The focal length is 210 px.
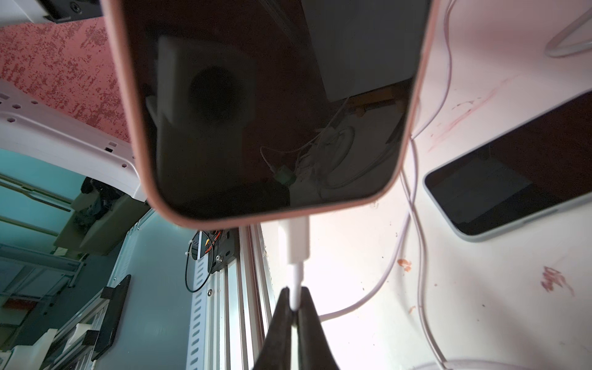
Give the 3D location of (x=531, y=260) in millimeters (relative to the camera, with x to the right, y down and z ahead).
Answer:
(176, 54, 152)

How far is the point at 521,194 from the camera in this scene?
0.543ft

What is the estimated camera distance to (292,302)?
0.08m

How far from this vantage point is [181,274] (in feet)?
1.40

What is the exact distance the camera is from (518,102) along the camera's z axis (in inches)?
8.18

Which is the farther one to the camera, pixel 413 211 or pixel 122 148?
pixel 122 148

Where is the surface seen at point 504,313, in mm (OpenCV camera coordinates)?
(151, 88, 147)

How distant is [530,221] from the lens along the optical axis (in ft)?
0.53

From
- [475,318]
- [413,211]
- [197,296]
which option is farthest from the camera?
[197,296]

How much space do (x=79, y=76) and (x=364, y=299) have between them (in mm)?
718

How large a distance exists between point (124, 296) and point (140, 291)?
77mm

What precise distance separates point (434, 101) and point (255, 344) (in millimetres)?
361

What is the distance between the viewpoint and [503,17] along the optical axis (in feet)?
0.86

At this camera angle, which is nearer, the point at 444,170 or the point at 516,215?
the point at 516,215

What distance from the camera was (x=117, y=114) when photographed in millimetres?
550

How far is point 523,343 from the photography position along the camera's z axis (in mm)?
137

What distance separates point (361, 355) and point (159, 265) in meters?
0.50
